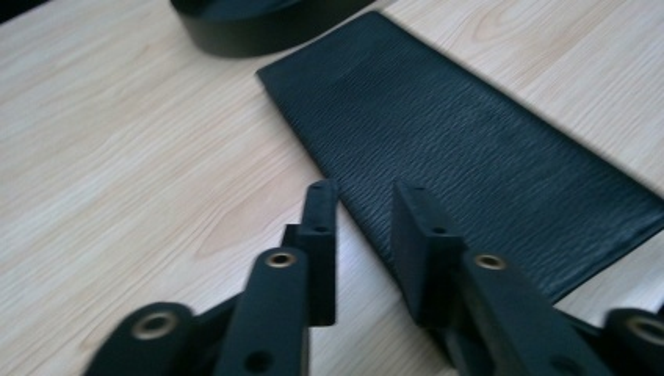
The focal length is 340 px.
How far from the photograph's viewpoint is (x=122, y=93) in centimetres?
25.9

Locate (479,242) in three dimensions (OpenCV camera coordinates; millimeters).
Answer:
(50, 18, 115)

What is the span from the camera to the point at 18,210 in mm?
205

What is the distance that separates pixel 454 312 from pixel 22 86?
0.39 meters

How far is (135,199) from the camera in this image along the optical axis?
7.52 inches

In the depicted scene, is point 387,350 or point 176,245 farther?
point 176,245

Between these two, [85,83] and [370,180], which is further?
[85,83]

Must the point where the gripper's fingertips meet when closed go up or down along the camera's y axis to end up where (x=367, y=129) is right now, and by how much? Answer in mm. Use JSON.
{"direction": "up", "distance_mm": 38}

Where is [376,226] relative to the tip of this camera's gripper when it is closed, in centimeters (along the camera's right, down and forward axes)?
(0.8, 0.8, 2.3)

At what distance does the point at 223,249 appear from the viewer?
0.528 feet

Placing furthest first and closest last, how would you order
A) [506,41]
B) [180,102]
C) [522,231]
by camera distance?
1. [180,102]
2. [506,41]
3. [522,231]

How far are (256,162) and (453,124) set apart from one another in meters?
0.11

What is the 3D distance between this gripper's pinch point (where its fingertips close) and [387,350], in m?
0.05

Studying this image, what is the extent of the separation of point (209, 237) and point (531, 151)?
15.5cm

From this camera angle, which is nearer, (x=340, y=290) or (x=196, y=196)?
(x=340, y=290)

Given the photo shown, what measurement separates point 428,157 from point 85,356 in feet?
0.57

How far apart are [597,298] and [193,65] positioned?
0.924 ft

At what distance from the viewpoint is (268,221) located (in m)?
0.17

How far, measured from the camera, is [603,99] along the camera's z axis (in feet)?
0.55

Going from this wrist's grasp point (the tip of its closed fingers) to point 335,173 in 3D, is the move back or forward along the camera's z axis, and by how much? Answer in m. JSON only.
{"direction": "forward", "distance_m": 0.050}

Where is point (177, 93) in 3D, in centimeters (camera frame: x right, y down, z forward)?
(-11.2, -6.9, 24.5)

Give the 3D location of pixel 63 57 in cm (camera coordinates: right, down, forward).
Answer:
(-25.3, -12.4, 31.7)

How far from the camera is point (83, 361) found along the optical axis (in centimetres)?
14.2

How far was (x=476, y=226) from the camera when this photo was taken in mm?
122

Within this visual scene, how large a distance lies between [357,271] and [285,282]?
8.2 centimetres

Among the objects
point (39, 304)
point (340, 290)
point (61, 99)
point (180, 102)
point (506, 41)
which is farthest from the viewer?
point (61, 99)

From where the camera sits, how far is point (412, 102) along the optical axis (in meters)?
0.18
